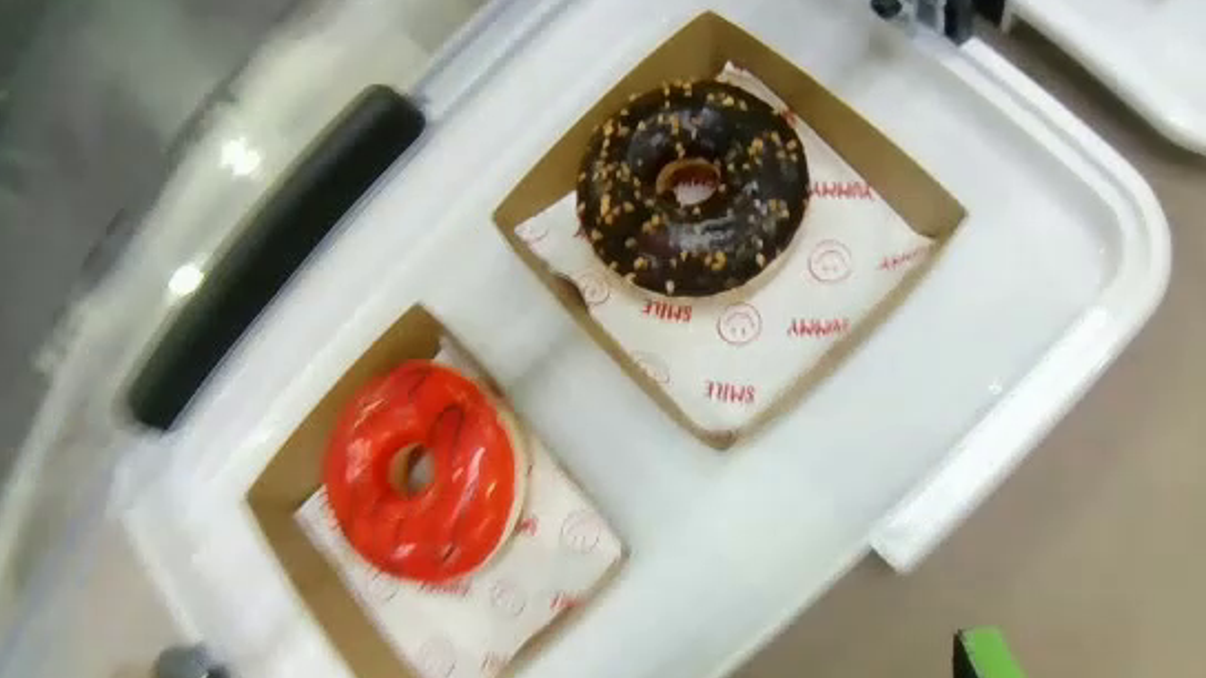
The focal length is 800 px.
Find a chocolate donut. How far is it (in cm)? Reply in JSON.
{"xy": [708, 134], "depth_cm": 29.3}
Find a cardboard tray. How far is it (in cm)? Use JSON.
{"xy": [697, 52], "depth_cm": 30.8}
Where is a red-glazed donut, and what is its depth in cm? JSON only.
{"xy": [437, 532], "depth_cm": 30.5}
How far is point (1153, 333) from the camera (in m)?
0.282
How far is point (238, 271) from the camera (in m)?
0.143
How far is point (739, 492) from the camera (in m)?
0.307
